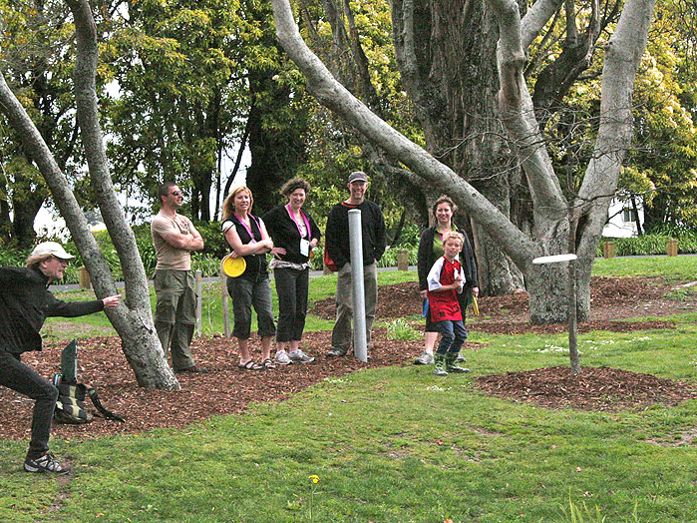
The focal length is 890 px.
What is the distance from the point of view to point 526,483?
516cm

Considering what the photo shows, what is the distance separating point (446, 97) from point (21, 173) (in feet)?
48.4

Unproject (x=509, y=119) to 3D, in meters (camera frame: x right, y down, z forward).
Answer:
(2.10, -1.86, 11.62)

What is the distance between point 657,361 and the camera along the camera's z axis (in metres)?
8.75

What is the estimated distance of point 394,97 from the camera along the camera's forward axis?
26.3 m

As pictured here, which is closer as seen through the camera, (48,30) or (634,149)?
(634,149)

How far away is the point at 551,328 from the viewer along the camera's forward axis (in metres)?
12.1

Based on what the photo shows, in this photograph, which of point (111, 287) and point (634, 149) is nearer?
point (111, 287)

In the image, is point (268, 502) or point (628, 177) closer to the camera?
point (268, 502)

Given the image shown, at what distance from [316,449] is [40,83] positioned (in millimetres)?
23899

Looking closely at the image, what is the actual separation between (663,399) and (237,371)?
394 centimetres

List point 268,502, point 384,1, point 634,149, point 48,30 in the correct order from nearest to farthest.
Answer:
point 268,502, point 634,149, point 48,30, point 384,1

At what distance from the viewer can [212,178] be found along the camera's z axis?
31.6 meters

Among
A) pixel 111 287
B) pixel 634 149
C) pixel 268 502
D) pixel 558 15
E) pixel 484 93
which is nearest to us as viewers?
pixel 268 502

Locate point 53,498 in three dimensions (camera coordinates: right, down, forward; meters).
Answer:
(-1.61, 1.29, 4.81)

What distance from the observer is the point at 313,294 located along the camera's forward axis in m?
18.1

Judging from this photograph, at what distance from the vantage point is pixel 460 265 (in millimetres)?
8283

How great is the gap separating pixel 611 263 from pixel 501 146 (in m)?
8.05

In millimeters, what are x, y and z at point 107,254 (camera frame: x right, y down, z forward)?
(-7199, -224, 26378)

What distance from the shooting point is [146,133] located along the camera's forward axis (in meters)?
28.1

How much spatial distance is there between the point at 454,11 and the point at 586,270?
5.20 meters

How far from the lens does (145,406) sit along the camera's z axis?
684 centimetres

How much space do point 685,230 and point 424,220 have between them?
18.7 m
